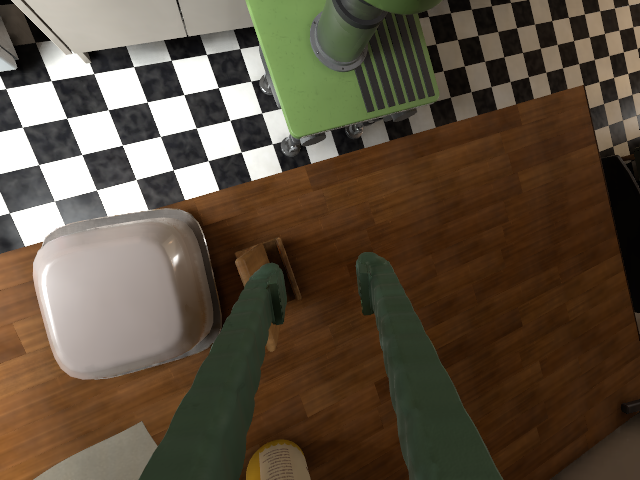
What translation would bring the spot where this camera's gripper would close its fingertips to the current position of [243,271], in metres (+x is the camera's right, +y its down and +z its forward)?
(-0.074, -0.006, 0.034)

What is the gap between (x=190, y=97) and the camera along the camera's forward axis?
4.126 ft

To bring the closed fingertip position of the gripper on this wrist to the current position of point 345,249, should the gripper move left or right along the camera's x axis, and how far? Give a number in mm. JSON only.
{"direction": "right", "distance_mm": 42}

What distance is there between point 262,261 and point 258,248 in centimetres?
1.8

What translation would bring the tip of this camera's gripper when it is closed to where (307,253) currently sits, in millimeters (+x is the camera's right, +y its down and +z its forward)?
(-21, -14, 213)

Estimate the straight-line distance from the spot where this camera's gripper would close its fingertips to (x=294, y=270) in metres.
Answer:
0.213

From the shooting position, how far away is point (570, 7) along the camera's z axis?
6.075 feet

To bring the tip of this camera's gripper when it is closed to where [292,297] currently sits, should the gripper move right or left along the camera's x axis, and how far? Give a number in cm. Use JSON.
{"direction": "left", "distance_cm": 4.3}

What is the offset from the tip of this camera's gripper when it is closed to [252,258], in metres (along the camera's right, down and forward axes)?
(-0.075, -0.016, 0.072)

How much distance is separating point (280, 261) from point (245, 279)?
0.505ft

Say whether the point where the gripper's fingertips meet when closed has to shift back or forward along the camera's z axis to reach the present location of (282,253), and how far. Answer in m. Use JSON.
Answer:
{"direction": "forward", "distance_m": 0.173}

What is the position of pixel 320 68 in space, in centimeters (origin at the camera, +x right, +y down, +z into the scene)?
(0.2, -55.1, 88.4)

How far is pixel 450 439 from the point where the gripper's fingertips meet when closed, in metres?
0.167

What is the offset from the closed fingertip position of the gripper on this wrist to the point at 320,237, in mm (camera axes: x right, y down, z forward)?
(0, -40, 218)

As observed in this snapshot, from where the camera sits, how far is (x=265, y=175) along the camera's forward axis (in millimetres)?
1350

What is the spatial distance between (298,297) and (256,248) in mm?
107

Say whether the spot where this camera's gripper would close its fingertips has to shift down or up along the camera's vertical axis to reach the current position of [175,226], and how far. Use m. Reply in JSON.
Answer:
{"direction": "up", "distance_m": 0.053}

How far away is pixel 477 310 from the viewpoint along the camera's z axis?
21.00 inches

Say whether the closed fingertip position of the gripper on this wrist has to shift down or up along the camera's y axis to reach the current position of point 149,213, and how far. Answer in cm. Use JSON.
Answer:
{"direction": "up", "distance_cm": 7.2}

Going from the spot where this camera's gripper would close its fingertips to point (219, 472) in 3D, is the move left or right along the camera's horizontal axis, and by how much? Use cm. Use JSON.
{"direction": "left", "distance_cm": 2.7}
